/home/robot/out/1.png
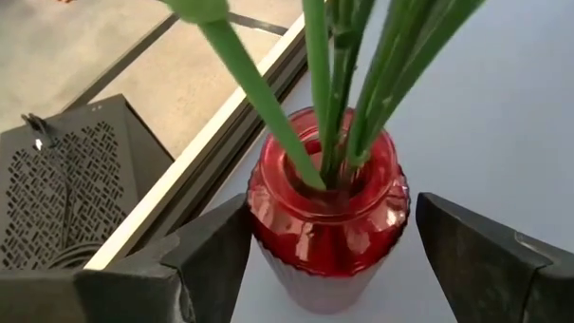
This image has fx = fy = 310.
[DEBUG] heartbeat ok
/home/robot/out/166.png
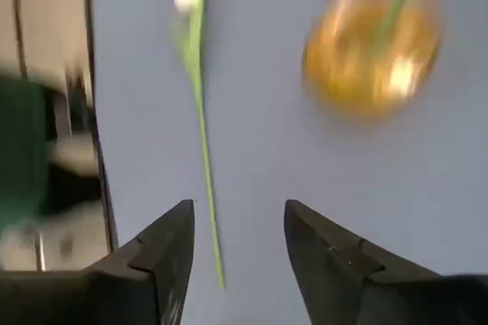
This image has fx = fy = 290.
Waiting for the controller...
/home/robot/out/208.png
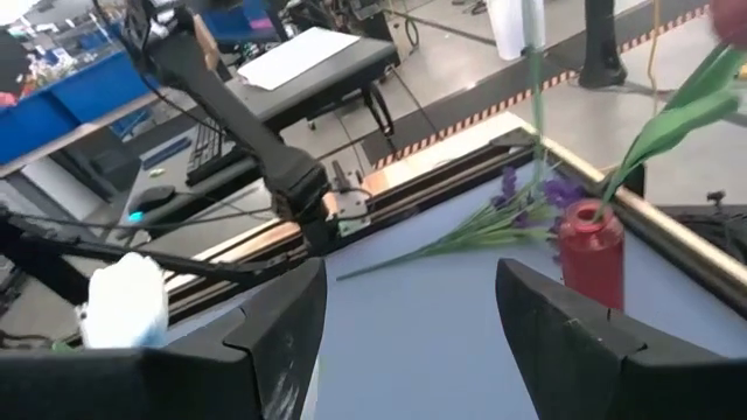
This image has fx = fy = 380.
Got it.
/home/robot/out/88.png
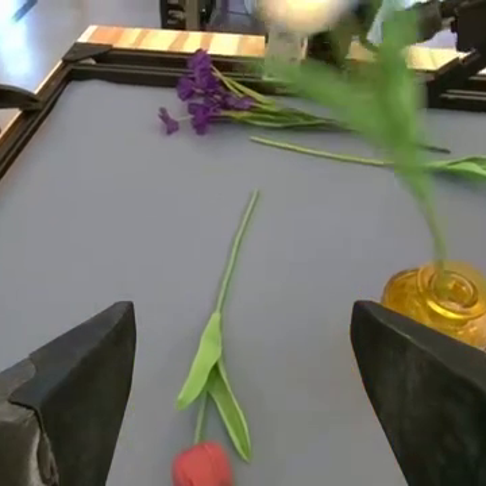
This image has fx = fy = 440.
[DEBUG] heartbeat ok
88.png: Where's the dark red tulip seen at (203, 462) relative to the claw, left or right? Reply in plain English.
Measured against the claw, the dark red tulip seen at (203, 462) lies left.

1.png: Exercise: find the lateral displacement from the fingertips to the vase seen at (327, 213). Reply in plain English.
Seen from the wrist camera, the vase seen at (327, 213) is offset from the fingertips by 4 mm left.

